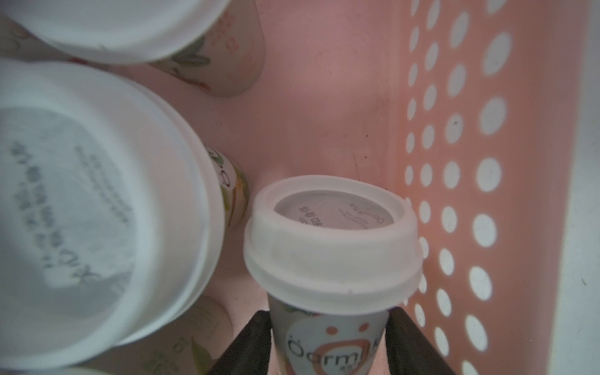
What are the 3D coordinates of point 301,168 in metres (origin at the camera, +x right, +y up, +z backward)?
(-0.008, 0.015, -0.127)

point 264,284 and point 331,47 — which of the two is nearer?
point 264,284

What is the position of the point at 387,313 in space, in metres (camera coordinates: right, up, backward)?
(0.029, -0.043, -0.082)

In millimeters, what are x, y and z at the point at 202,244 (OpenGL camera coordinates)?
(-32, -13, -61)

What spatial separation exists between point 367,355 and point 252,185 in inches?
3.80

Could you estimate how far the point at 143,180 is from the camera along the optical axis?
0.05 m

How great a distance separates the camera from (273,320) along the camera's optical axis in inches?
3.49

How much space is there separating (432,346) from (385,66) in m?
0.13

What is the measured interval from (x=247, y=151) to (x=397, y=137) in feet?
0.29

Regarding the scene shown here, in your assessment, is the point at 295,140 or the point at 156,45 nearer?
the point at 156,45

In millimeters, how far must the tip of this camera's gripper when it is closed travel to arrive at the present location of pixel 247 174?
81

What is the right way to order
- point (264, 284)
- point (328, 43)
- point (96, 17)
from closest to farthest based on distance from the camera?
point (96, 17) < point (264, 284) < point (328, 43)

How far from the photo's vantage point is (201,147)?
0.204ft

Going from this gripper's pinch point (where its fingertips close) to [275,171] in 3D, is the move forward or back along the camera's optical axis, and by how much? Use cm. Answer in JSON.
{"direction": "forward", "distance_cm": 3.1}

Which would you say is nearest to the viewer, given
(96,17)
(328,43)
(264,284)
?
(96,17)

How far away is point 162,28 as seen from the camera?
2.08 inches

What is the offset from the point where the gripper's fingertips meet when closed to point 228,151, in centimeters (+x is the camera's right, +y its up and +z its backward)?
(-5.2, 7.5, -2.9)

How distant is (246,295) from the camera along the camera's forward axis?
133 mm

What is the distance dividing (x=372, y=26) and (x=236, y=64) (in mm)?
82

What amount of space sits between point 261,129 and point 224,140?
23mm

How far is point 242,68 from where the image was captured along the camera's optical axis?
0.330 ft

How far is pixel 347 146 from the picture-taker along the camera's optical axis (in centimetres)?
12.6

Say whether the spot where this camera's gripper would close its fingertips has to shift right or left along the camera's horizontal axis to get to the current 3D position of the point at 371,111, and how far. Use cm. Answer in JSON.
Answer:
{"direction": "right", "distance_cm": 3.3}

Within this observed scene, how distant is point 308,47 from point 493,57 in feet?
0.30

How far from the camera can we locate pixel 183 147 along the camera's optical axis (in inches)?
2.27

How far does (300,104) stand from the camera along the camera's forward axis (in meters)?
0.12

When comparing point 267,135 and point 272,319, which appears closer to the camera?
point 272,319
